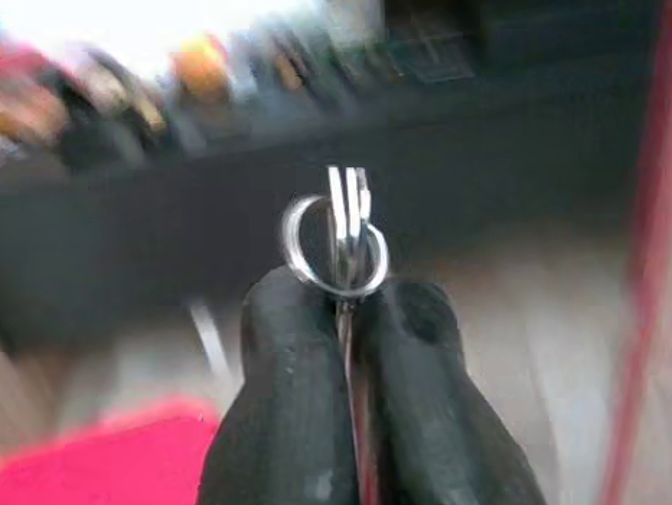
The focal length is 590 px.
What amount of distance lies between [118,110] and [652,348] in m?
1.023

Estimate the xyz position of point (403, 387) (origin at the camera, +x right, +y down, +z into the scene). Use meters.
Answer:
(0.007, 0.015, 0.066)

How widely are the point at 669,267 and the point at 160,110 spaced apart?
787 mm

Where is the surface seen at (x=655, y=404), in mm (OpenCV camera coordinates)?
(254, 122, 477)

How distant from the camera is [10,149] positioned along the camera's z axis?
1.060 m

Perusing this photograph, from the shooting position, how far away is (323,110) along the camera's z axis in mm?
1025

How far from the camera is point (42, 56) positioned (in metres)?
1.024

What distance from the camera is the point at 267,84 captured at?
1181 mm

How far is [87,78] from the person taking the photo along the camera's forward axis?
3.745 ft

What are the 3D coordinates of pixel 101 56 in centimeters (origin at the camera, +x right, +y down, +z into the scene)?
(-47.9, -39.8, 119.4)

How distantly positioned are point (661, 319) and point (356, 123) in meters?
0.602

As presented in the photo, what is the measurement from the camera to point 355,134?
939 millimetres

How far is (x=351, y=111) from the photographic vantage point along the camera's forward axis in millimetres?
998

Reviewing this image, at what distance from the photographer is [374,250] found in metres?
0.098

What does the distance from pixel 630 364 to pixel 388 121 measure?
58.2cm

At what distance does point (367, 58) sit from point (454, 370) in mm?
1199

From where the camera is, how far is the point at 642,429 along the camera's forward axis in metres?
0.488

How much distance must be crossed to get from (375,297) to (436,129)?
0.904 m
